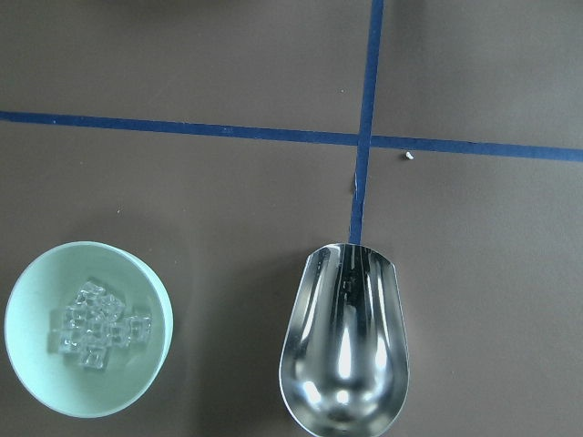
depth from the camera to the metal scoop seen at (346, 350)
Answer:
33.1 cm
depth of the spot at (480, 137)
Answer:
34.9 cm
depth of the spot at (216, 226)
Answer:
37.2 cm
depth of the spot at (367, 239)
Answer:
35.7 cm
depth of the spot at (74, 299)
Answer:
37.5 cm
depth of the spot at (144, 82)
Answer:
38.4 cm
